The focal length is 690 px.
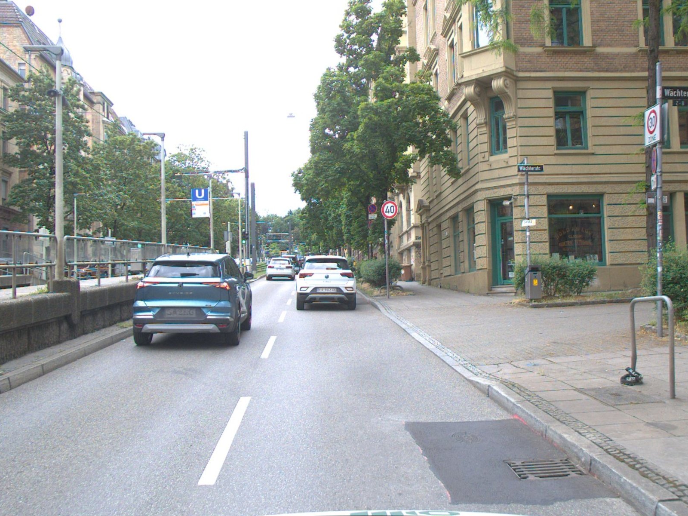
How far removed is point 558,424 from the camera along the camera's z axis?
590 cm

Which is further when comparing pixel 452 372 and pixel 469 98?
pixel 469 98

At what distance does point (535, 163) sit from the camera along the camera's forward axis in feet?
74.6

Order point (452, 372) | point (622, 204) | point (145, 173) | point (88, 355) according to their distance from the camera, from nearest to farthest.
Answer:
1. point (452, 372)
2. point (88, 355)
3. point (622, 204)
4. point (145, 173)

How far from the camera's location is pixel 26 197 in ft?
160

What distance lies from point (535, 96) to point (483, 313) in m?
9.21

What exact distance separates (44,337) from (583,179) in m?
17.7

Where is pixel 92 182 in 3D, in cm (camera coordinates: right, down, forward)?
(-1806, -513, 5055)

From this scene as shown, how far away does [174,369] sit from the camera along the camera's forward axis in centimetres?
967

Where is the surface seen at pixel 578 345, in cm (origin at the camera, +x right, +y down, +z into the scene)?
(362, 130, 1061)

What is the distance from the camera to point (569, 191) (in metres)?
22.7

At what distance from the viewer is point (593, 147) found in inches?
901

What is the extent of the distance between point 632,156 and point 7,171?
154 feet

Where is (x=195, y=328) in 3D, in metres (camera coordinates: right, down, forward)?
(-2.32, 1.05, 10.92)

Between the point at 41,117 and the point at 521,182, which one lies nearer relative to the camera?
the point at 521,182

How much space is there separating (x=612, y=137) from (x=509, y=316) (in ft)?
32.9

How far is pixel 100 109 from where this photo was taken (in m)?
77.9

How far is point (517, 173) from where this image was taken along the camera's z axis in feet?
74.7

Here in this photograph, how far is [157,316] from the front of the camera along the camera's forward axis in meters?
10.6

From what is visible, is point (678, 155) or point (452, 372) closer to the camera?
point (452, 372)

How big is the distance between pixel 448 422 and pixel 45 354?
20.7ft

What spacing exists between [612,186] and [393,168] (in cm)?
794

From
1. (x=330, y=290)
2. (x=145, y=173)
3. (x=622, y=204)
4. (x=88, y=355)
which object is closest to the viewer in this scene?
(x=88, y=355)
